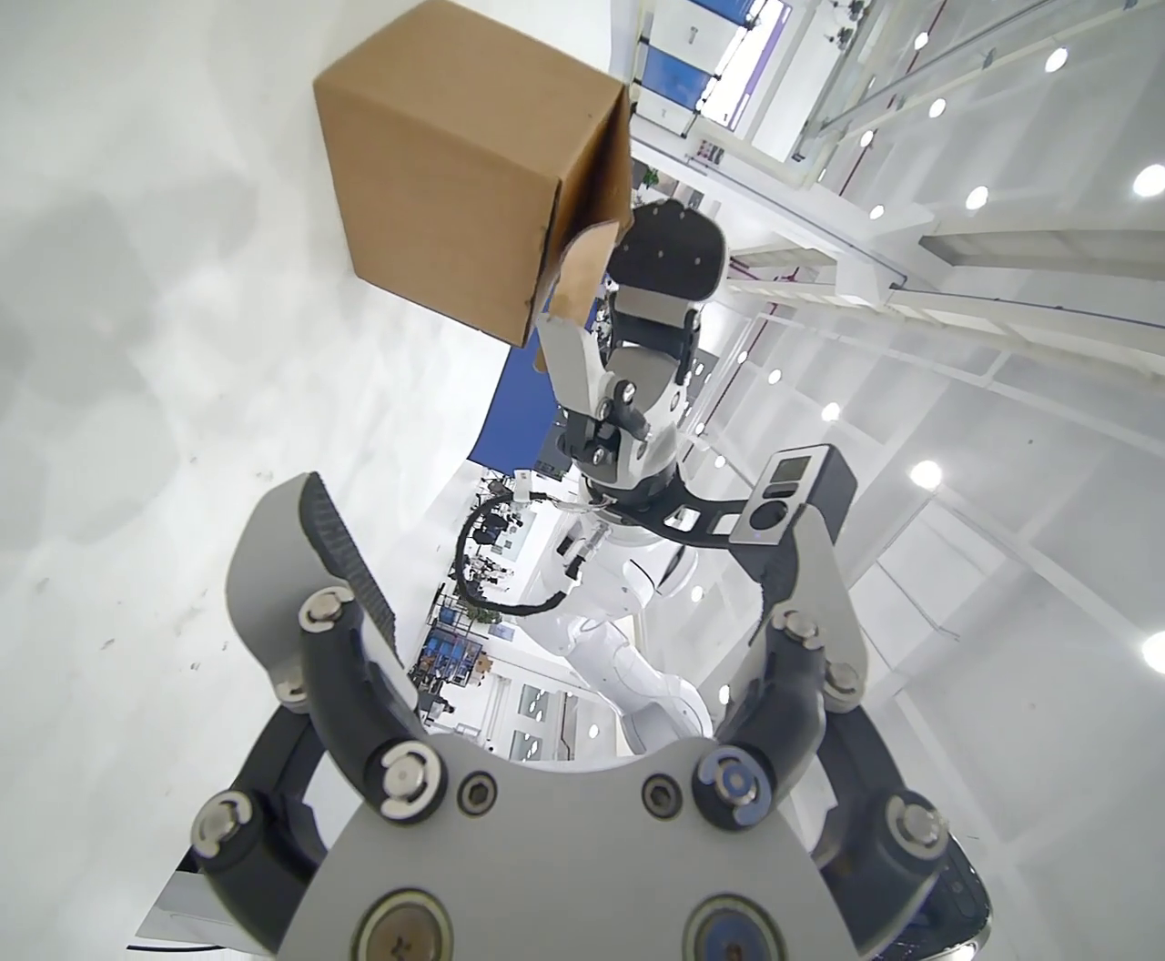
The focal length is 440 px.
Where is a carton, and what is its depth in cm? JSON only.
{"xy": [448, 175], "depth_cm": 13.3}
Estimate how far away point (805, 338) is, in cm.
888.3
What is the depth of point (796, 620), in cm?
8.2
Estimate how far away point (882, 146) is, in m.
6.76
